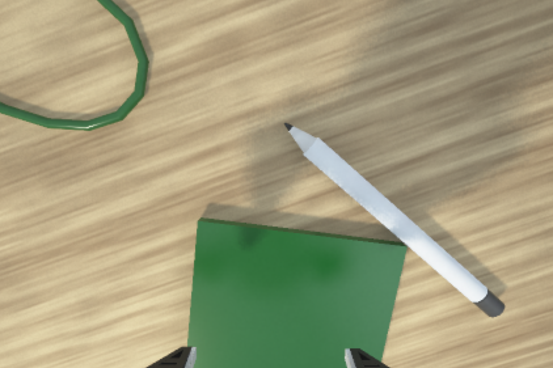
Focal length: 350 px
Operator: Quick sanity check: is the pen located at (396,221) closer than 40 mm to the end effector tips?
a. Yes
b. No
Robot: b
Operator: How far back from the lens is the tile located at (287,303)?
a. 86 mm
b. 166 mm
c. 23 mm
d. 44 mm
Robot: b
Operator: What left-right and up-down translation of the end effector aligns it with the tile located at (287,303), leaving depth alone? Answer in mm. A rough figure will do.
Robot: 7 mm to the right; 1 mm up.
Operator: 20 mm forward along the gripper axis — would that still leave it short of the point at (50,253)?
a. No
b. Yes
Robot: b
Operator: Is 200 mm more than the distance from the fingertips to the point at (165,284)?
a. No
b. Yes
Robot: b
